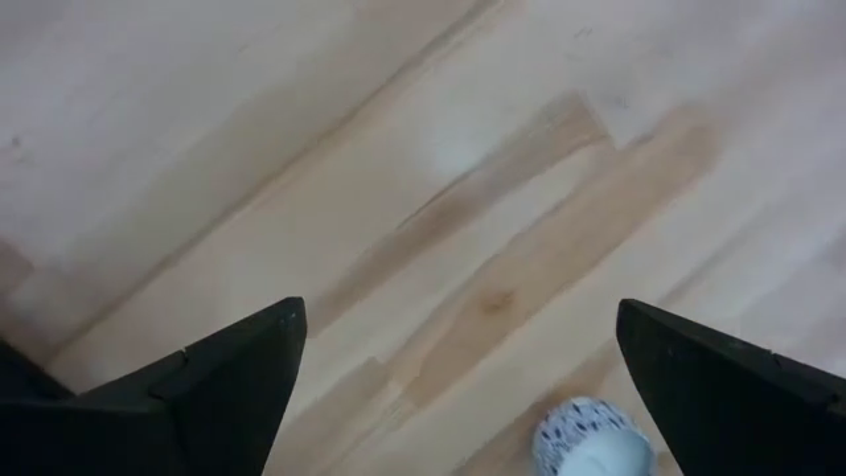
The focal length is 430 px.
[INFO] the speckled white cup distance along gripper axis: 0.075 m
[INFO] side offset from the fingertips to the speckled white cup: Right 0.075 m
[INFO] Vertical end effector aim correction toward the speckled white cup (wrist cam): Down
